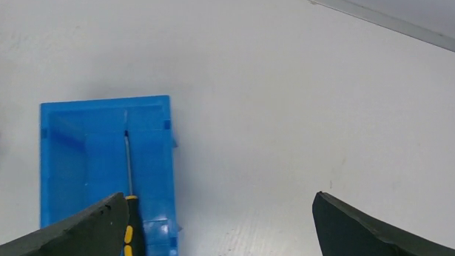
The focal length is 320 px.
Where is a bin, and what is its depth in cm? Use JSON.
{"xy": [50, 172], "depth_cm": 36.2}
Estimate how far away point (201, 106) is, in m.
0.495
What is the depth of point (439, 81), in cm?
53.2
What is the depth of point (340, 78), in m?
0.519
